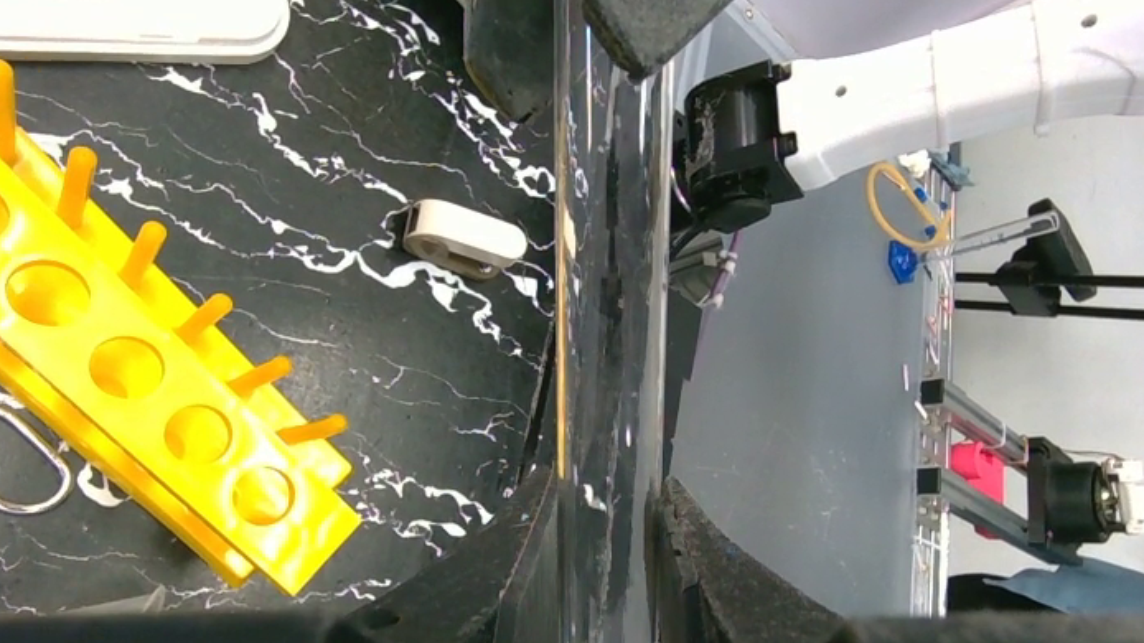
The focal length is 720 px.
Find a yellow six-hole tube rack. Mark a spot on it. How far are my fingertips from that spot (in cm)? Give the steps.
Where the fingertips would meet: pixel (607, 481), depth ≈ 14.9 cm
Yellow six-hole tube rack: pixel (61, 310), depth ≈ 23.3 cm
Ahead = object depth - fingertip depth = 23.3 - 14.9 = 8.4 cm
Right of the fingertips ≈ -18.2 cm
Down from the fingertips ≈ -4.6 cm
Straight-line distance = √(ahead² + right² + down²) = √(8.4² + (-18.2)² + (-4.6)²) = 20.6 cm
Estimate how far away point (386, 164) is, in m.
0.414
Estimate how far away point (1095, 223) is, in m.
2.211
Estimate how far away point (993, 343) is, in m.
2.224
